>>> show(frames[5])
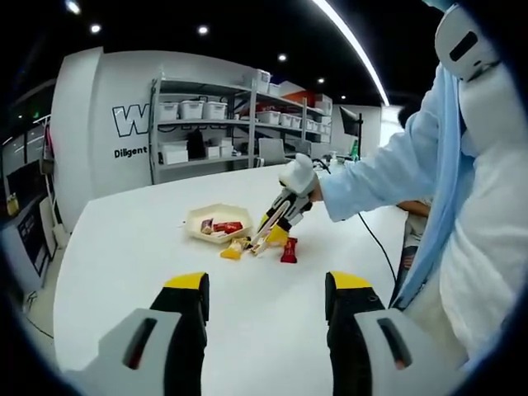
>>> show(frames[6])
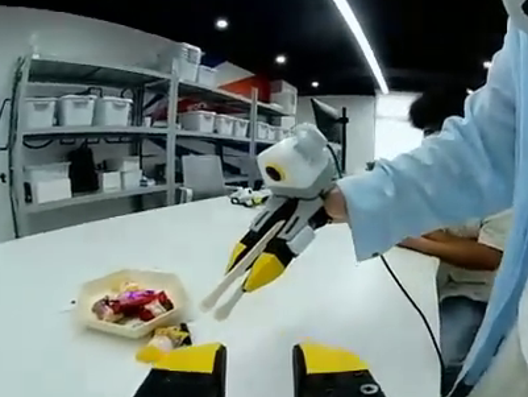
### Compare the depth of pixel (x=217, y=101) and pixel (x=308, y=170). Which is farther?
pixel (x=217, y=101)

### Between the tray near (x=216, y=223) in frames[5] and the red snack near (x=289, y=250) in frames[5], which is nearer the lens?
red snack

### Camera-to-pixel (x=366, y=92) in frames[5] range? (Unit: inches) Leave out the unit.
159.6

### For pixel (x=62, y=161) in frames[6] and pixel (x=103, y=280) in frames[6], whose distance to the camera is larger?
pixel (x=62, y=161) in frames[6]

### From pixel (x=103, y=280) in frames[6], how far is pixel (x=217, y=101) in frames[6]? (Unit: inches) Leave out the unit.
143.1

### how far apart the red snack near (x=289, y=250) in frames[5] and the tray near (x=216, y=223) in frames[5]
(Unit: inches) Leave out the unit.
9.9

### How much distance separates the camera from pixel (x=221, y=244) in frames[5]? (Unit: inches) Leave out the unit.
17.1

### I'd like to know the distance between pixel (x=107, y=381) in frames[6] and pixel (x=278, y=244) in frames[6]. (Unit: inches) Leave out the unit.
10.9

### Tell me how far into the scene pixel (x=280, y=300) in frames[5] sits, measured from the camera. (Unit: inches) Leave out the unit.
11.0

